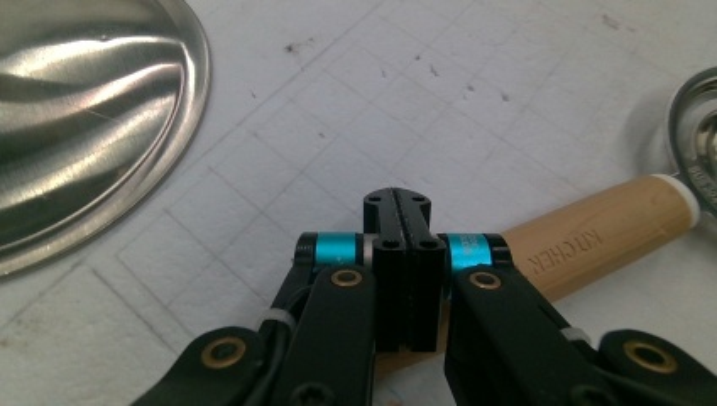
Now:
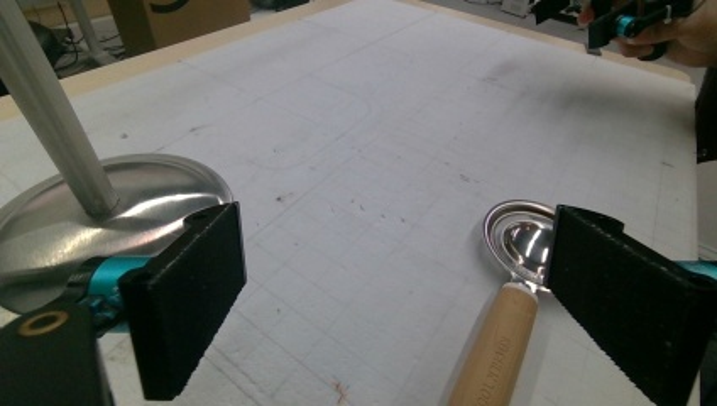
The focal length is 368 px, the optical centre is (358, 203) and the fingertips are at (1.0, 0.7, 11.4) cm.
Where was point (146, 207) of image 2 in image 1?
[49, 59]
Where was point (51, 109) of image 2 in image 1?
out of view
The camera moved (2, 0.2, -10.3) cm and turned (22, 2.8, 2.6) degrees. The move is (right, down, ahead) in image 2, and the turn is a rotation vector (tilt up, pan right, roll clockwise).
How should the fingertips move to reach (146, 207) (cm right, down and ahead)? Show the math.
Same point in image 1: (49, 59)
Lens distortion: small
Corrected for the turn = (49, 59) rotated by (-22, -2.8, -2.6) degrees = (36, 218)
Shift in x = 36 - 146 = -110 px
Pixels from centre = 36 - 358 = -322 px
Depth = (focal length × move right - pixels from centre × move ahead) / shift = (368 × 2 - (-322) × (-10.3)) / (-110) = (736 - 3316.6) / (-110) = -2580.6 / (-110) = 23.5 cm
Right of the camera ≈ -13.7 cm
Down from the camera ≈ 0.3 cm
From the fingertips = (right, down, depth) - fingertips = (-13.7, 0.3, 23.5) - (1.0, 0.7, 11.4) = (-14.7, -0.4, 12.1) cm
Between the fingers? no
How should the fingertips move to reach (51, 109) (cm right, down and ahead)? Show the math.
Same point in image 1: out of view, so can't triangulate
Depth by eye ≈ 17.7 cm
Right of the camera ≈ -14.9 cm
Down from the camera ≈ -4.6 cm
From the fingertips = (right, down, depth) - fingertips = (-14.9, -4.6, 17.7) - (1.0, 0.7, 11.4) = (-15.9, -5.3, 6.3) cm
Between the fingers? no
